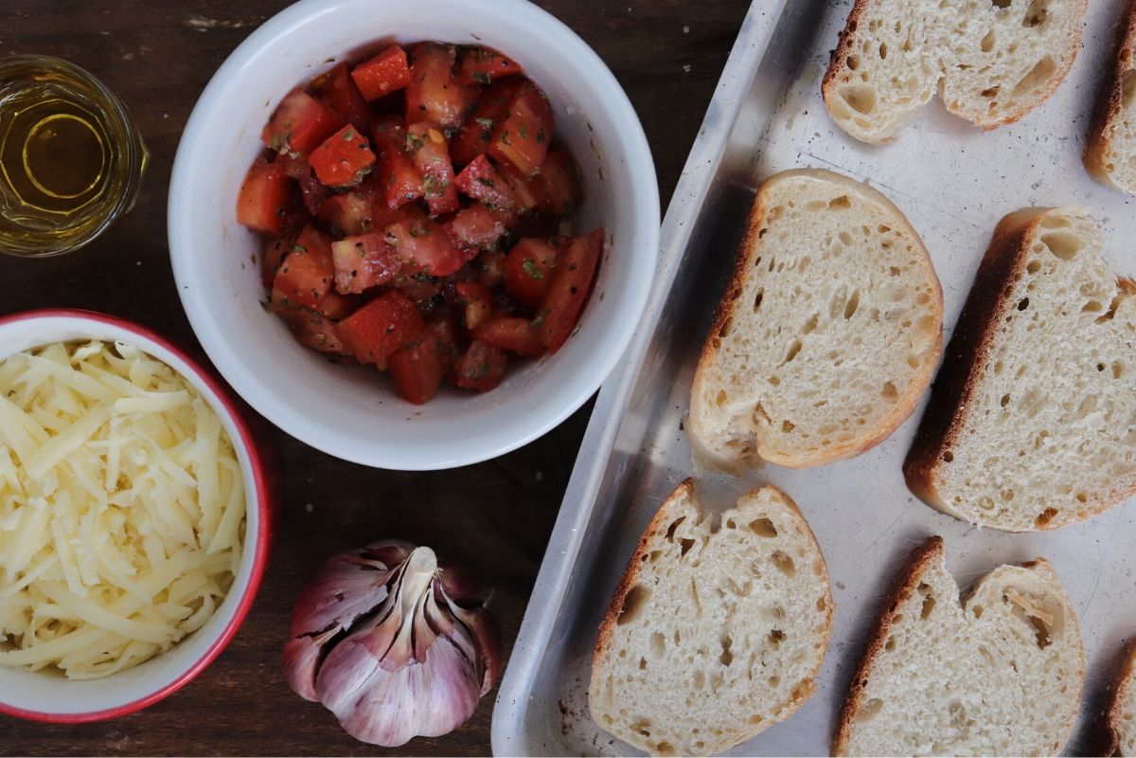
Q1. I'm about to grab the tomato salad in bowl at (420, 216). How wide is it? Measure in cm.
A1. Approx. 8.9 cm.

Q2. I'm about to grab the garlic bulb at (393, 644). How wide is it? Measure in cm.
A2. Approx. 5.5 cm.

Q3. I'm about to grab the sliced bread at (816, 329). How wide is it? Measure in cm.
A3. Approx. 6.3 cm.

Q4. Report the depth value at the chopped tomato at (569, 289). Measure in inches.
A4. Approx. 14.3 in.

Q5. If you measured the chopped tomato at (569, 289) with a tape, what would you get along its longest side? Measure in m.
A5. Approx. 0.033 m.

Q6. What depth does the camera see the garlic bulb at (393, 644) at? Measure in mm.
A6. Approx. 399 mm.

